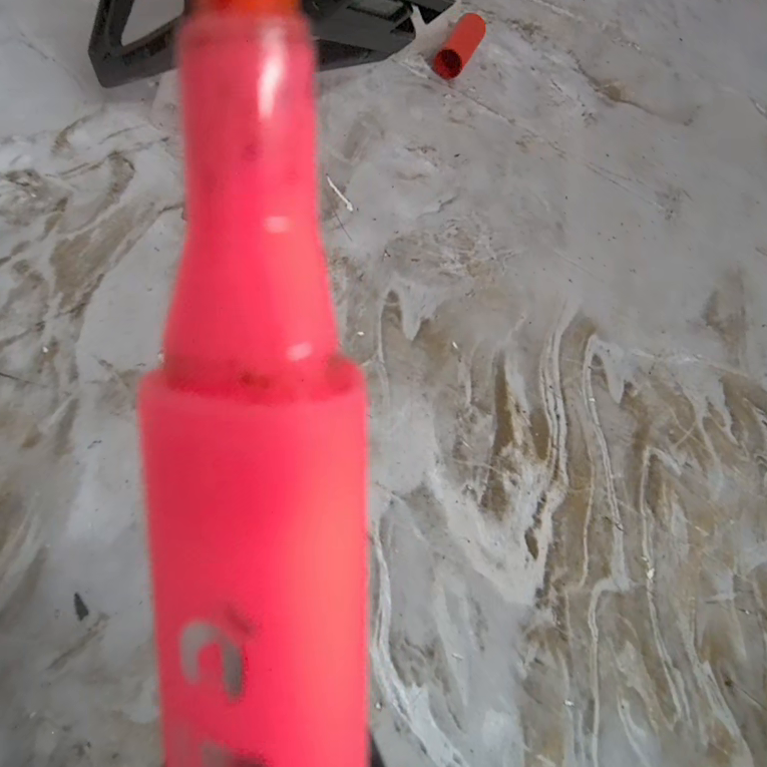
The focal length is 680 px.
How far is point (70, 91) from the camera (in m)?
0.27
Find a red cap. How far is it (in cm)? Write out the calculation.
Pixel: (458, 43)
Opposite edges: (439, 77), (480, 15)
Size in the image = √((480 − 439)² + (77 − 15)²) = 74 px
True size ≈ 3.9 cm
Depth = focal length × true size ÷ size in the image = 680 × 3.9 ÷ 74 = 35.8 cm
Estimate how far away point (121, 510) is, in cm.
19.7
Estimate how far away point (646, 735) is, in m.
0.22
